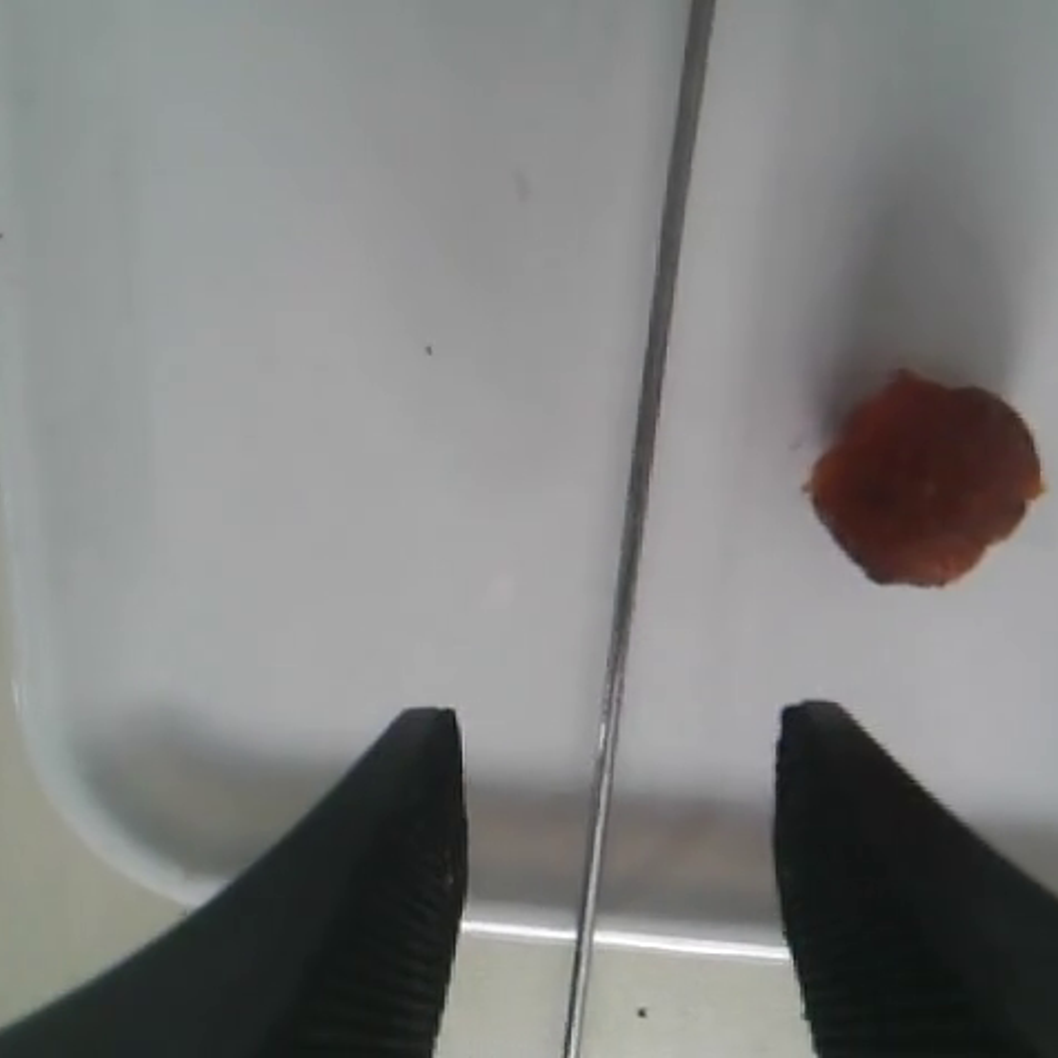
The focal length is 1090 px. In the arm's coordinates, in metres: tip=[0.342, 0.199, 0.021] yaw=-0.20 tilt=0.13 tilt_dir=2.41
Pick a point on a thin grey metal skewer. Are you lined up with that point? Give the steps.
Thin grey metal skewer: pixel (605, 785)
Spot straight below the gripper: (644, 658)
Offset right in the image: about -0.005 m
Offset up in the image: about -0.019 m
Image right, in the arm's axes = (cos(yaw), sin(yaw)) = (cos(-0.20), sin(-0.20)) = (0.980, -0.199)
Image up, in the arm's axes = (-sin(yaw), cos(yaw)) = (0.199, 0.980)
Move = offset right * image right + offset up * image up = -0.005 * (0.980, -0.199) + (-0.019) * (0.199, 0.980) = (-0.009, -0.018) m
Target = tip + move = (0.342, 0.199) + (-0.009, -0.018) = (0.333, 0.181) m
Distance to move = sqrt((-0.009)^2 + (-0.018)^2) = 0.02012 m
Lined up (within 0.02 m)? 0.02012 >= 0.02, so no
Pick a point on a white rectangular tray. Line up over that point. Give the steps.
White rectangular tray: pixel (314, 247)
Spot straight below the gripper: (644, 658)
Offset right in the image: about -0.044 m
Offset up in the image: about 0.053 m
Image right, in the arm's axes = (cos(yaw), sin(yaw)) = (cos(-0.20), sin(-0.20)) = (0.980, -0.199)
Image up, in the arm's axes = (-sin(yaw), cos(yaw)) = (0.199, 0.980)
Move = offset right * image right + offset up * image up = -0.044 * (0.980, -0.199) + 0.053 * (0.199, 0.980) = (-0.033, 0.061) m
Target = tip + move = (0.342, 0.199) + (-0.033, 0.061) = (0.309, 0.260) m
Distance to move = sqrt((-0.033)^2 + 0.061^2) = 0.069 m
Lined up before the move (within 0.02 m)? 0.069 >= 0.02, so no
